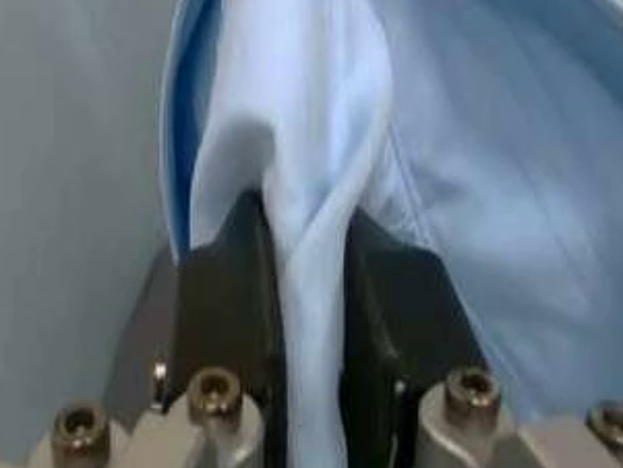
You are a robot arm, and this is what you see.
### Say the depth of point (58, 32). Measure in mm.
approximately 677mm

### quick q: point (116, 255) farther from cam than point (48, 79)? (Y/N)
Y

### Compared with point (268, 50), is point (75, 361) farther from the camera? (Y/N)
Y

